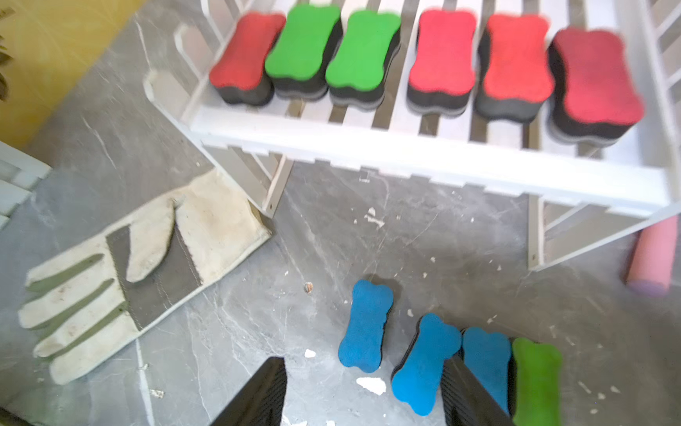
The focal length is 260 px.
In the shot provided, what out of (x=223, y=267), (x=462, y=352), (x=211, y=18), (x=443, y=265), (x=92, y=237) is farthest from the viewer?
(x=92, y=237)

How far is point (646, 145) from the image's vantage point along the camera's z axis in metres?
0.136

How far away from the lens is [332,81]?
17.1cm

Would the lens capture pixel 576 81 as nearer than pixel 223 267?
Yes

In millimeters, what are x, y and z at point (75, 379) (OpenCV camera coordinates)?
(-264, 155, 278)

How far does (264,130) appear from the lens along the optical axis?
0.173 metres

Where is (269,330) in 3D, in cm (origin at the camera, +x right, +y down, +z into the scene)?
(-6.9, 10.9, 26.5)

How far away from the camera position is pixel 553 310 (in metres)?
0.231

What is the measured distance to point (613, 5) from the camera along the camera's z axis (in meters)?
0.187

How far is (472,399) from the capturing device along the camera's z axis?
0.069 metres

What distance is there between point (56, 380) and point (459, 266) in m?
0.406

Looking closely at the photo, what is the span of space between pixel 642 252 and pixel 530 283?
101 mm

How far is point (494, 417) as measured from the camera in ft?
0.207

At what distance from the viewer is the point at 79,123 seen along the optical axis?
42.1 centimetres

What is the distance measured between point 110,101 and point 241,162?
0.341 meters

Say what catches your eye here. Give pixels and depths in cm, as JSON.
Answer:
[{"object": "desk", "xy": [202, 330], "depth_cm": 27.6}, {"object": "work glove", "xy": [138, 277], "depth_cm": 29.5}]

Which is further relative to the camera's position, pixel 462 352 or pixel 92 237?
pixel 92 237

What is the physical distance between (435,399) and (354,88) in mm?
241
